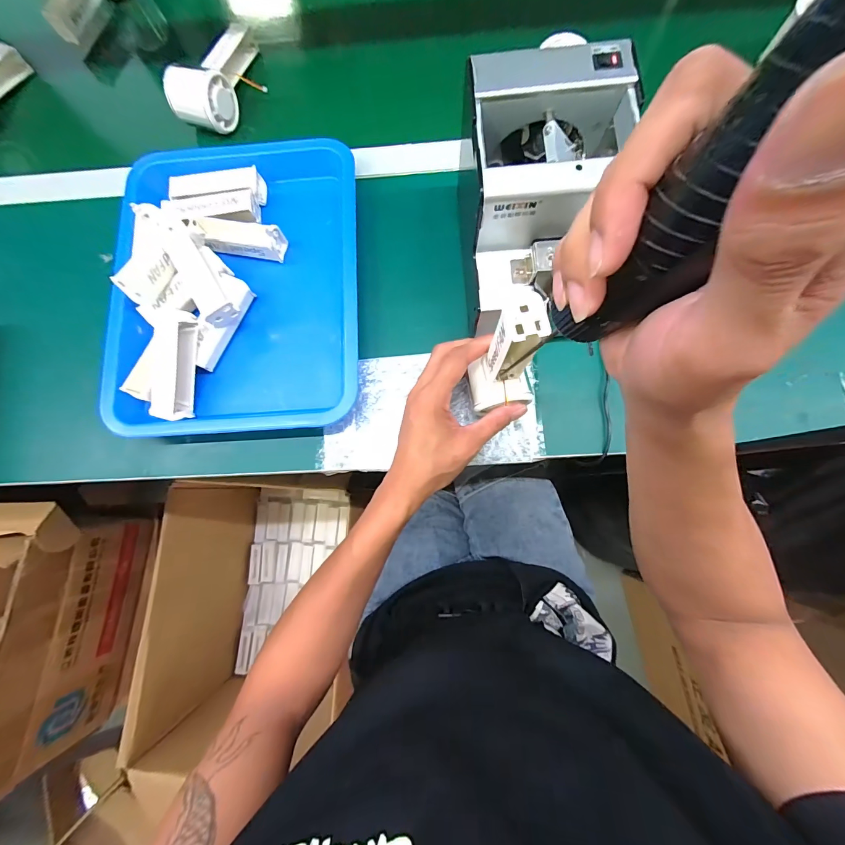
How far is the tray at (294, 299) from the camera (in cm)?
38.7
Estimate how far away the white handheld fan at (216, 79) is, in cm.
44.3
